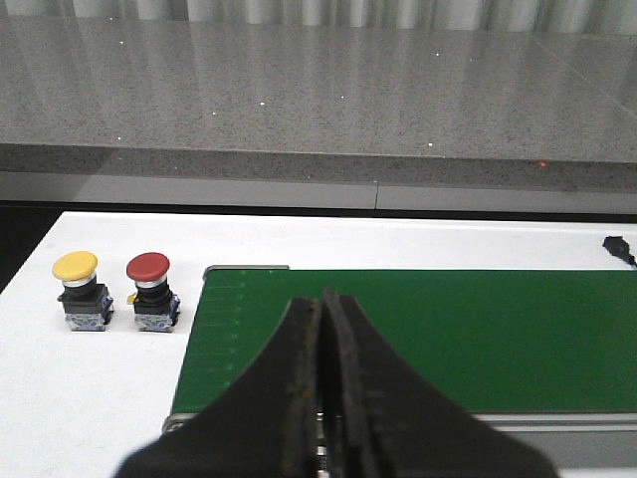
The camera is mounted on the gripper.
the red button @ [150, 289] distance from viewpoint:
17.9 in
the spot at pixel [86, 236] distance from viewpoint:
24.1 in
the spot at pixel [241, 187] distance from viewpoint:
25.0 in
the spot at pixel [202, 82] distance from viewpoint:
31.1 in
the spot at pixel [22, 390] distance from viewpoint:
16.8 in
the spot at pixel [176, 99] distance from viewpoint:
28.7 in
